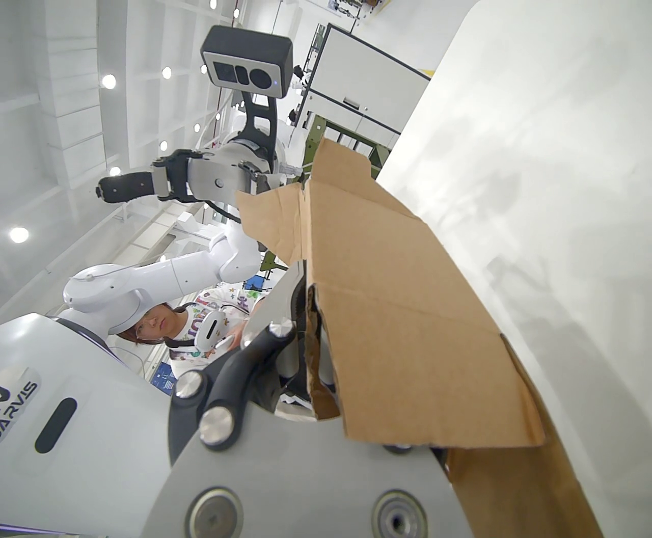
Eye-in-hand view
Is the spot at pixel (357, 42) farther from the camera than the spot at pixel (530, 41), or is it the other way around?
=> Probably the spot at pixel (357, 42).
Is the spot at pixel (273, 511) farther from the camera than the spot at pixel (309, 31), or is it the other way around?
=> Probably the spot at pixel (309, 31).
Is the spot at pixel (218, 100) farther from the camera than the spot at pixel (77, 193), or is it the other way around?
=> Probably the spot at pixel (218, 100).
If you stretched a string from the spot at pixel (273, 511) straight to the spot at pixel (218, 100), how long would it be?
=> About 24.2ft.
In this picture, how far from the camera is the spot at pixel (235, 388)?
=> Depth: 0.2ft.
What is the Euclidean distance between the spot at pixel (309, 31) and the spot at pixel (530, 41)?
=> Looks like 18.7ft.
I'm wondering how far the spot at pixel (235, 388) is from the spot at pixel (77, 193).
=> Around 18.0ft, point to point.
